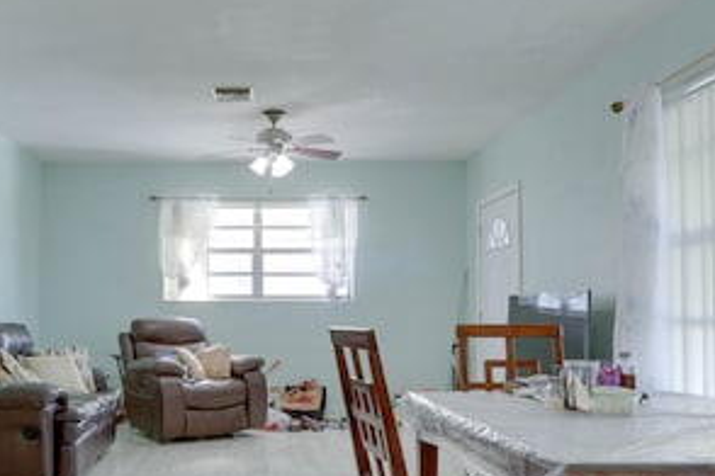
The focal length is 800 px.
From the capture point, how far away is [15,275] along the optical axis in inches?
266

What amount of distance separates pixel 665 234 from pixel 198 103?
3089mm

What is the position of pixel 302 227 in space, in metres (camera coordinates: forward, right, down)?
(8.05, -0.58, -0.10)

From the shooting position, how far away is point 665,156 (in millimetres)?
4240

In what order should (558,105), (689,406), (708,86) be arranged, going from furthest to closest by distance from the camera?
(558,105)
(708,86)
(689,406)

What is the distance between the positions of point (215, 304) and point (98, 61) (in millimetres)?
3653

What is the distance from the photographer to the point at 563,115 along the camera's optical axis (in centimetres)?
563

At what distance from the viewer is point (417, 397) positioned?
2492mm

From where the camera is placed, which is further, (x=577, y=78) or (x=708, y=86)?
(x=577, y=78)

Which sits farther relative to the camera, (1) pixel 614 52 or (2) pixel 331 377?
(2) pixel 331 377

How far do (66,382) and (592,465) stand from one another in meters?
4.45

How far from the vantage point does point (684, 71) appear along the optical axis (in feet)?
13.2

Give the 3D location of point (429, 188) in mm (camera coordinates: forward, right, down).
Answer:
(8178, 661, -484)

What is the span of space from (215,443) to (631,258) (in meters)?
3.37

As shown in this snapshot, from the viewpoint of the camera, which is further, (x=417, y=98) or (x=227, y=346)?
(x=227, y=346)

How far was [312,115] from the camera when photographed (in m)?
6.05

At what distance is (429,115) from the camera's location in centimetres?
626

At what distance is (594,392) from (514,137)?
4.66 m

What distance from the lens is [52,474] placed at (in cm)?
409

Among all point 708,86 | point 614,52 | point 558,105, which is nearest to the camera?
point 708,86

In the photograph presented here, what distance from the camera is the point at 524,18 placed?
4.23m

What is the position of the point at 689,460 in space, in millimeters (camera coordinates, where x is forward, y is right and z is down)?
(1521, 572, 396)

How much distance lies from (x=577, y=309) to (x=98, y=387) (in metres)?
3.32
